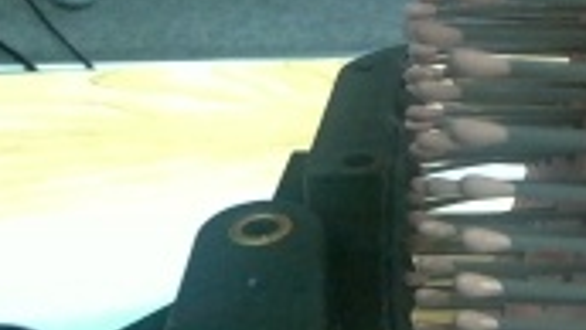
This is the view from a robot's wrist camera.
How far into the scene is the point at (356, 90), counting from the camera? In inches, please. No need to be exact.
Answer:
4 in
How far into the scene is the point at (110, 253), counting from the camera? In inches, please. No need to be exact.
Answer:
11 in
How far into the scene is the point at (11, 273), counting from the camera? In inches, please. No need to be exact.
Answer:
11 in
